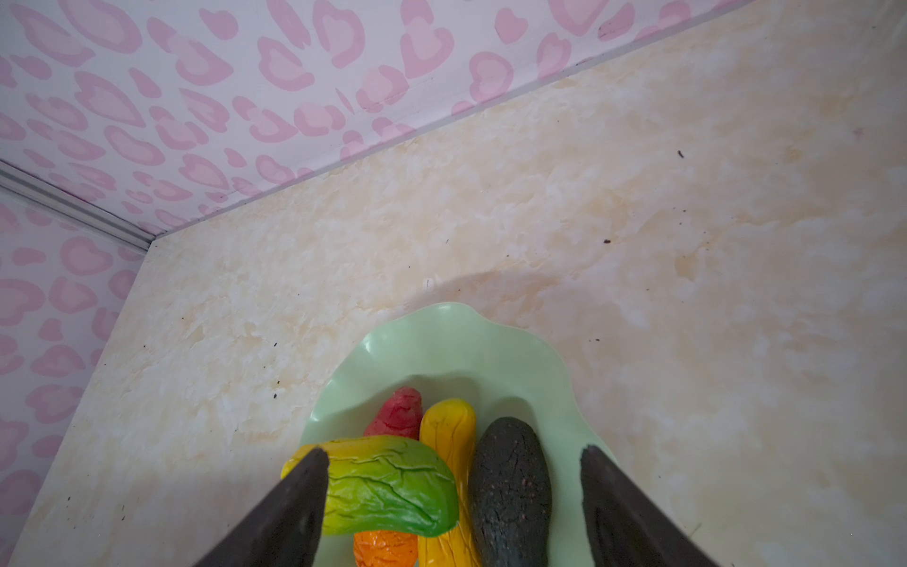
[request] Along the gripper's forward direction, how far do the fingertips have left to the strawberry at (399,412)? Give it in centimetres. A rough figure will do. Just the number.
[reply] 11
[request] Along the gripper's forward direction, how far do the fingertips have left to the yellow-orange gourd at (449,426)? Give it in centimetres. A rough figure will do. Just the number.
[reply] 9
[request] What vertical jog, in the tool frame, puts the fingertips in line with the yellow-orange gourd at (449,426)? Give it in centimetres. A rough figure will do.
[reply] down 9
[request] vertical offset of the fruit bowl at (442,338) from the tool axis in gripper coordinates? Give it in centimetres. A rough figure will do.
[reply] down 6
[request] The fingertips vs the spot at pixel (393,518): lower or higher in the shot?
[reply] higher
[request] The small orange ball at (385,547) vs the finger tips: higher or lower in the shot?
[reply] lower
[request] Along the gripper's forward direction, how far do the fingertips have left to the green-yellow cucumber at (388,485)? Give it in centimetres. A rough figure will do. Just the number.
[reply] 5
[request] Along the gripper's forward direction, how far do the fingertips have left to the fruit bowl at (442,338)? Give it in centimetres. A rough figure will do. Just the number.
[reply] 14
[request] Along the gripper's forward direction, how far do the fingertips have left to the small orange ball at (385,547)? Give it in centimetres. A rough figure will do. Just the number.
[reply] 5
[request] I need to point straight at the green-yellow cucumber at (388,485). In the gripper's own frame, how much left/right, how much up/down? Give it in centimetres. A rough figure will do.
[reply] left 3, then down 9
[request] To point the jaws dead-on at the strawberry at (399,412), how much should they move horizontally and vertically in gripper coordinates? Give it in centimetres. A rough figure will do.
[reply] left 4, then down 10
